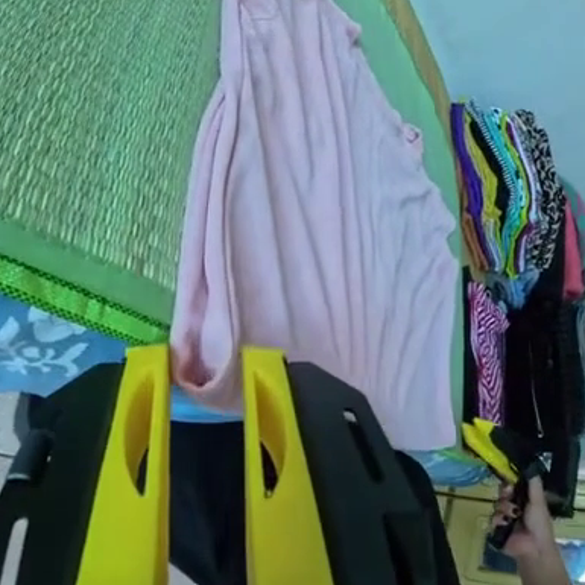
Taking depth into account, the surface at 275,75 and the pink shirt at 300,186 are 10 centimetres apart.
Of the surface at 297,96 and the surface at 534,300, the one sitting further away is the surface at 534,300.
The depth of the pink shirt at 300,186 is 38 centimetres.
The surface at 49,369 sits 23 centimetres from the camera.
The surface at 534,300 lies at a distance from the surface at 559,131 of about 62 centimetres.
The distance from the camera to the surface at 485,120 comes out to 121 centimetres.
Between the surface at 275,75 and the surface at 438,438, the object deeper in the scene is the surface at 438,438.
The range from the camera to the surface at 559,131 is 137 centimetres.
